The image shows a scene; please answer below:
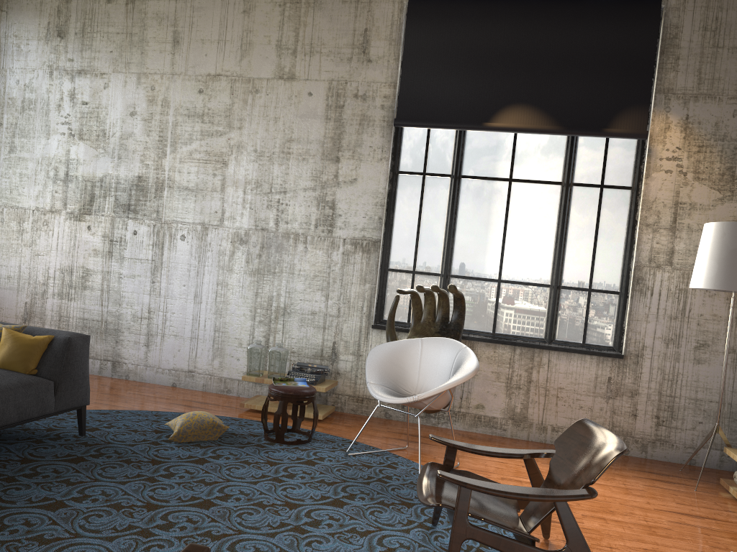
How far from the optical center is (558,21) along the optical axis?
6.25 metres

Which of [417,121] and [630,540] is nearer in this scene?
[630,540]

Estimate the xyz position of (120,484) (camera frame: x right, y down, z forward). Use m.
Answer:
(-1.60, 1.21, 4.11)

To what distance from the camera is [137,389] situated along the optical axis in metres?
6.93

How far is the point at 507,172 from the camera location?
6.52m

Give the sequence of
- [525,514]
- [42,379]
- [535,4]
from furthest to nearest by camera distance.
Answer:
[535,4]
[42,379]
[525,514]

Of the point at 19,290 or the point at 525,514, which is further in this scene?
the point at 19,290

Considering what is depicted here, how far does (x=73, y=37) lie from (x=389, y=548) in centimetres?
688

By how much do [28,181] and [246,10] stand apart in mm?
3300

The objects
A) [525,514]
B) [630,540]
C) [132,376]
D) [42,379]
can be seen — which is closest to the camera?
[525,514]

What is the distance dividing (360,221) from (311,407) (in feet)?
6.59

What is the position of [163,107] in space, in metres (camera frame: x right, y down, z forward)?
(-2.31, -2.14, 7.21)

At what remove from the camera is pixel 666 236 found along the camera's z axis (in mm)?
6110

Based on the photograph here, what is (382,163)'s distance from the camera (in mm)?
6686

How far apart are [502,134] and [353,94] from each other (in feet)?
5.30

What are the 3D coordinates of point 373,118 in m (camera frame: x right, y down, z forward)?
(0.06, -1.87, 6.70)

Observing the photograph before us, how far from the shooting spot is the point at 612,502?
4.76 m

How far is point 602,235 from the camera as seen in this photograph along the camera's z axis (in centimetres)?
633

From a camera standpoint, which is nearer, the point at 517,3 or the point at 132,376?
the point at 517,3

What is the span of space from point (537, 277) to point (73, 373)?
4345mm

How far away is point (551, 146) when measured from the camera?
253 inches

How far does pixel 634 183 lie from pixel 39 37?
6903 mm

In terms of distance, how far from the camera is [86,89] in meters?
7.42
